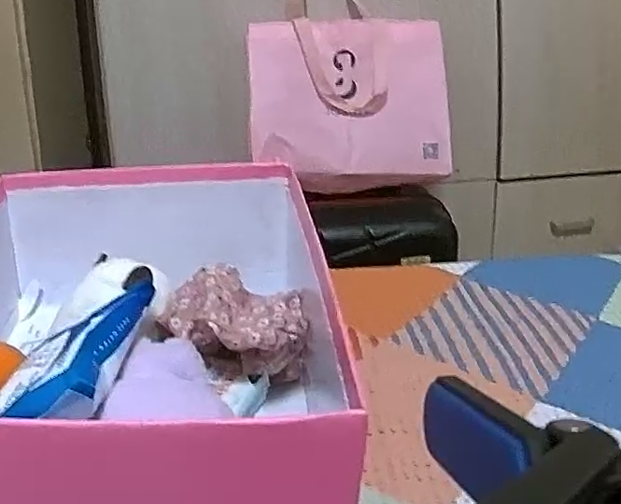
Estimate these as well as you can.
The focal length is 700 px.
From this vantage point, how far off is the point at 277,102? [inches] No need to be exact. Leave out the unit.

42

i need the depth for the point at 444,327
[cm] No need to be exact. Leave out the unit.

49

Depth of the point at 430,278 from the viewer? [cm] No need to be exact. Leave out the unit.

56

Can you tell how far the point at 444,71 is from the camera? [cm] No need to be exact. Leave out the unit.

109

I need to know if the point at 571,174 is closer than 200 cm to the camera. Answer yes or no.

Yes.

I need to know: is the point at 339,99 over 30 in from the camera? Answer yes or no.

Yes.

